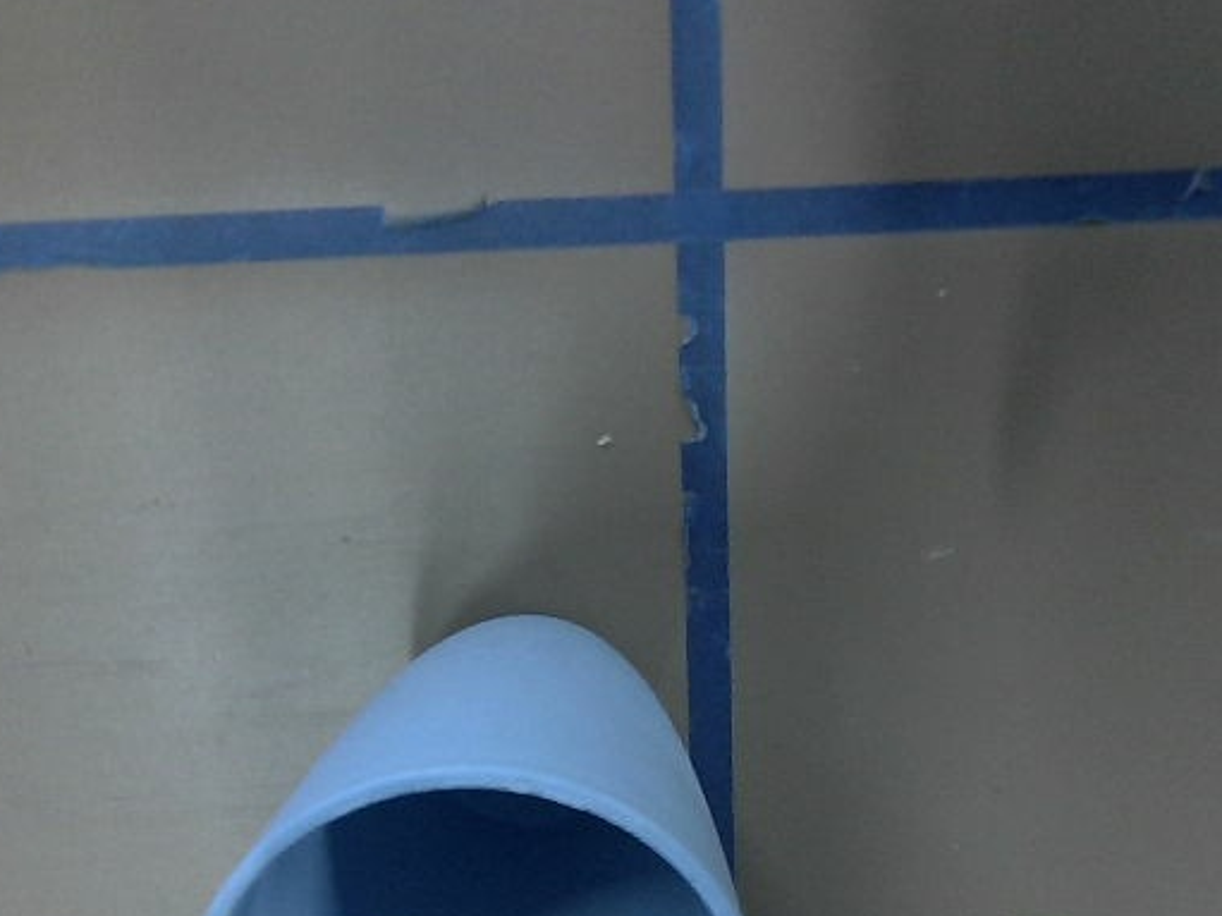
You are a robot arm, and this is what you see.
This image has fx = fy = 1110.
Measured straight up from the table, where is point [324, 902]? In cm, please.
Approximately 5.4 cm
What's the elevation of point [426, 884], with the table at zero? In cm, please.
Approximately 2.9 cm
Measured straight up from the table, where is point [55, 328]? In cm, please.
Approximately 0.0 cm
